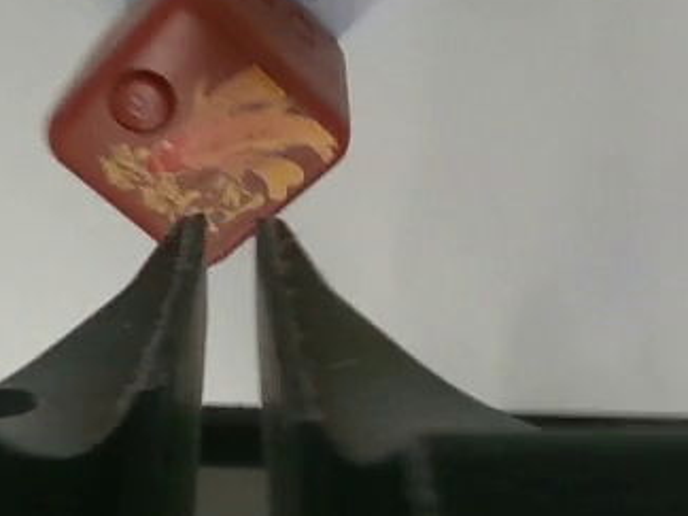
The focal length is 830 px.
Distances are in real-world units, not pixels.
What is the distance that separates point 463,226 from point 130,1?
0.13m

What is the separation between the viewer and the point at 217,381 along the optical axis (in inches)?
12.54

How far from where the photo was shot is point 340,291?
0.30m

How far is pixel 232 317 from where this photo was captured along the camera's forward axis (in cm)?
30.4

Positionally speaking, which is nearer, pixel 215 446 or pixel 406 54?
pixel 406 54

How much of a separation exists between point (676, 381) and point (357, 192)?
138 mm

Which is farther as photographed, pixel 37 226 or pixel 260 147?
pixel 37 226

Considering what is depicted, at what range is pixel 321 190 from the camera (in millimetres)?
283

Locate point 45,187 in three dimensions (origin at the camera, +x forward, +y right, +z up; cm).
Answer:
(28.0, -10.4, 2.4)

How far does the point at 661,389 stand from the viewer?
12.70 inches

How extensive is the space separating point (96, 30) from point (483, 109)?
12.6 cm

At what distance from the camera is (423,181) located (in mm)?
283

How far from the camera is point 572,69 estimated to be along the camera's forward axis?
26.7cm

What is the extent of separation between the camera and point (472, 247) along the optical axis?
0.29 m

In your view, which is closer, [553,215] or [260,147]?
[260,147]

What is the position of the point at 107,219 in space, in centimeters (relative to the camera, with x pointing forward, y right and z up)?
(28.6, -8.4, 1.3)

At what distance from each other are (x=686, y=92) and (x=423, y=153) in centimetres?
8.2
